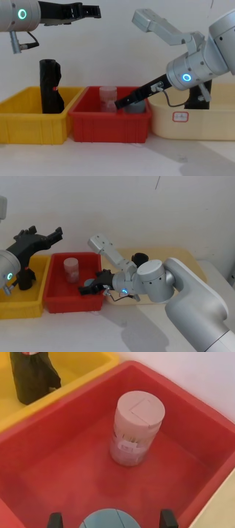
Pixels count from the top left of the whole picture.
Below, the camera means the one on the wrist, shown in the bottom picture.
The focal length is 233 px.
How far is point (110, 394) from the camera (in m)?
0.298
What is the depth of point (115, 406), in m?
0.331
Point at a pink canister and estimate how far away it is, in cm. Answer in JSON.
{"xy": [136, 427], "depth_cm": 22.6}
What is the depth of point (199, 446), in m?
0.291
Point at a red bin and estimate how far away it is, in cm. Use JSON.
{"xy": [18, 453], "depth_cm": 24.1}
